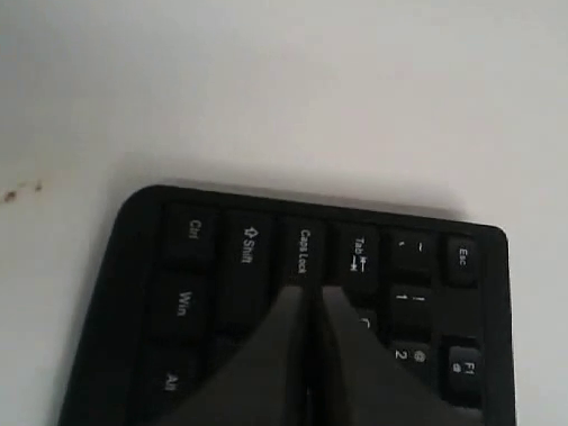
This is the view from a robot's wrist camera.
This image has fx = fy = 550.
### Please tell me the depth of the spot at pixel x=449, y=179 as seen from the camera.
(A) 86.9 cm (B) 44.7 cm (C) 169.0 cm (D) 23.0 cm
D

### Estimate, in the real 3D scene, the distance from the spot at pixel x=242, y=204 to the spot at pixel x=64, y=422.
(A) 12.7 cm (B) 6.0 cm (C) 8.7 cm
C

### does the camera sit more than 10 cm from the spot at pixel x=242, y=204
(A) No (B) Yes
B

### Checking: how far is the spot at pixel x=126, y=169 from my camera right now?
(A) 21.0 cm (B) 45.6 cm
A

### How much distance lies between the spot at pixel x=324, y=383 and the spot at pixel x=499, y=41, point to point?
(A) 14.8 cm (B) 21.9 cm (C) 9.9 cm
B

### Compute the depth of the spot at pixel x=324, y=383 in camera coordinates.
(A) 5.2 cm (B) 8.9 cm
B

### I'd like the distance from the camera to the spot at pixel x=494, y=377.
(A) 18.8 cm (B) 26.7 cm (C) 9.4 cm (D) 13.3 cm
A

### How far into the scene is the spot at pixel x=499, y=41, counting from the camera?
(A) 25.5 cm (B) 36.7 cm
A

